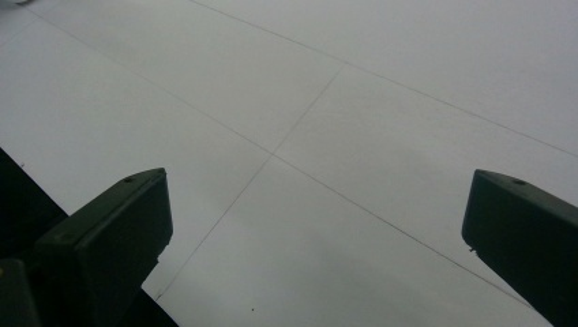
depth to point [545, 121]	0.18 m.
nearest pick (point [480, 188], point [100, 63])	Point [480, 188].
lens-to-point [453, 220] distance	0.16 m.
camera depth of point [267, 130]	0.21 m.
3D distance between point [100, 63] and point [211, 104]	0.12 m.
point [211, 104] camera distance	0.22 m.
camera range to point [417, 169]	0.18 m.
